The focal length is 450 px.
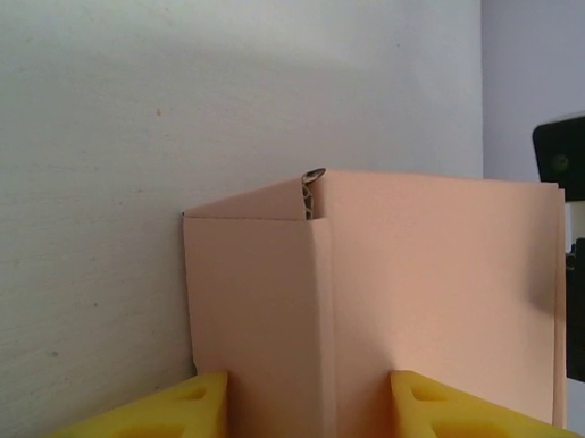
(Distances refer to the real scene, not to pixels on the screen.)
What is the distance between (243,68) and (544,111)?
2.359 ft

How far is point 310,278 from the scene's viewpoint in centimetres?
7.2

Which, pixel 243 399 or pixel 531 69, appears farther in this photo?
pixel 531 69

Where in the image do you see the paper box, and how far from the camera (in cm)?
(441, 289), 9.9 cm

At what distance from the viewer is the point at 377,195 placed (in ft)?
0.272

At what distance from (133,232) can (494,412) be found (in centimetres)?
7.1

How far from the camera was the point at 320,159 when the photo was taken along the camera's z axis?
164 millimetres

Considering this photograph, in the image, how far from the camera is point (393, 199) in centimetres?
8.6

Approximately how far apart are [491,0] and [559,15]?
0.109 m

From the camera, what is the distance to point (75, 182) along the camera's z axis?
0.075 m

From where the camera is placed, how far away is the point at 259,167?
12.7 centimetres

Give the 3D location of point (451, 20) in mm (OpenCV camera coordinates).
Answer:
(158, -196, 445)

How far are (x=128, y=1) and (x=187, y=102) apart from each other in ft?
0.075

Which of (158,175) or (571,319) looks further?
(571,319)

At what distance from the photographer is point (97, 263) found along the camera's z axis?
0.079m

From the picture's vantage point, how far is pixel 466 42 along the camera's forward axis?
21.58 inches

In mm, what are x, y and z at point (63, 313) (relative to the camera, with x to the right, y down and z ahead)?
(-38, 16, 72)

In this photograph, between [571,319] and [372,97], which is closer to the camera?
[571,319]
